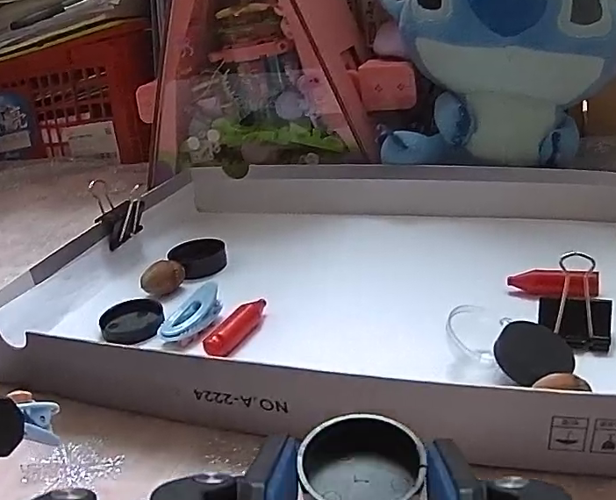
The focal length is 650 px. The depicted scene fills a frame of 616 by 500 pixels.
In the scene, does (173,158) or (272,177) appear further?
(173,158)

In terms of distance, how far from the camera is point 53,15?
0.559 m

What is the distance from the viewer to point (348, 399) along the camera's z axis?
21.2 cm

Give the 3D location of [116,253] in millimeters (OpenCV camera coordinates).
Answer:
(-117, 1, 388)

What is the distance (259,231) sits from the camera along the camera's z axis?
0.422 meters

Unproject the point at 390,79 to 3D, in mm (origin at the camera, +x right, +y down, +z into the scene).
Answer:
(57, -120, 448)

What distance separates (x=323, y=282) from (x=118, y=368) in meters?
0.132

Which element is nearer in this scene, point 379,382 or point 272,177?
point 379,382

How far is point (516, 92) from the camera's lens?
0.389 metres

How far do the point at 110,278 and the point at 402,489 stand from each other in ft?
0.888

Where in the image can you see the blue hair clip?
[42, 419]

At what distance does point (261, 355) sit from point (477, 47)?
0.759 ft

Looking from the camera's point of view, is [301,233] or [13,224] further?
[13,224]

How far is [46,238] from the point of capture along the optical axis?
46.4 centimetres

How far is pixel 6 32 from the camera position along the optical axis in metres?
0.582

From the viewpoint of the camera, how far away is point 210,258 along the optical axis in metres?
0.365

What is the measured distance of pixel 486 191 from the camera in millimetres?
395

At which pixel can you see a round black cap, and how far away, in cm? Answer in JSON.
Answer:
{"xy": [362, 472], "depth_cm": 15.0}

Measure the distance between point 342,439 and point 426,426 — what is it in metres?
0.059
